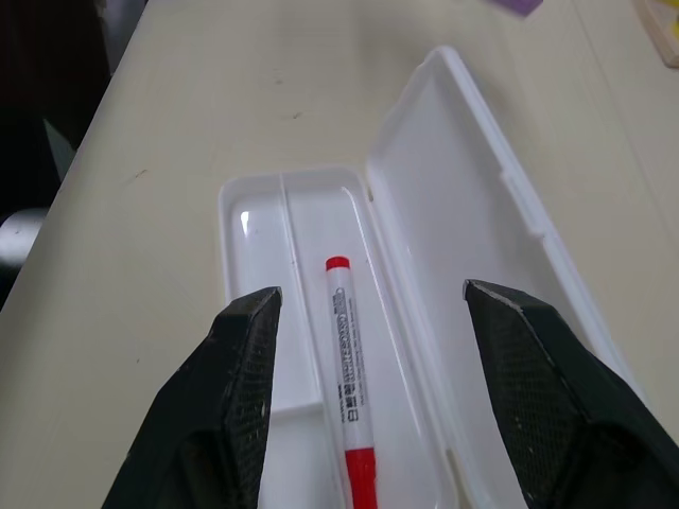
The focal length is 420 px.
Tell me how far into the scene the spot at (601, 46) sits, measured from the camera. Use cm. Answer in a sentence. The estimated depth of the spot at (601, 46) from the camera is 36.8 cm.
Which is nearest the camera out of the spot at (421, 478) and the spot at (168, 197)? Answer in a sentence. Depth-wise, of the spot at (421, 478) and the spot at (168, 197), the nearer is the spot at (421, 478).
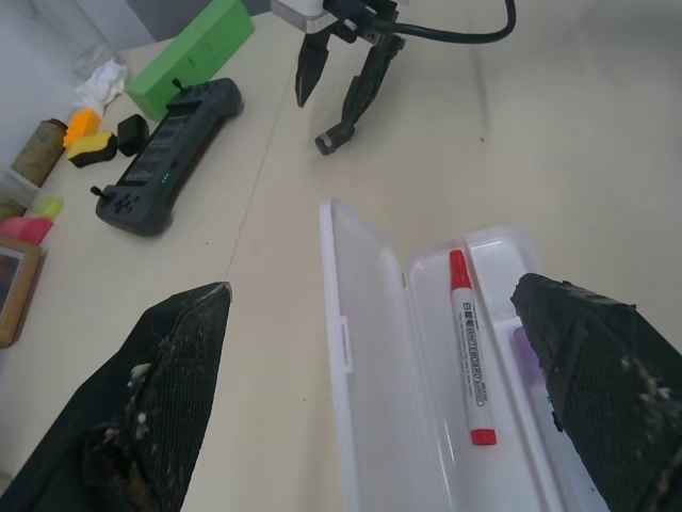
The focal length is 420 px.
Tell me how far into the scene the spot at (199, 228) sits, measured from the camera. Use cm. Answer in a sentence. The estimated depth of the spot at (199, 228) from the camera is 44.1 cm.
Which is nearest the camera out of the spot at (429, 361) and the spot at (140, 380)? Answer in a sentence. Depth-wise, of the spot at (429, 361) and the spot at (140, 380), the nearer is the spot at (140, 380).
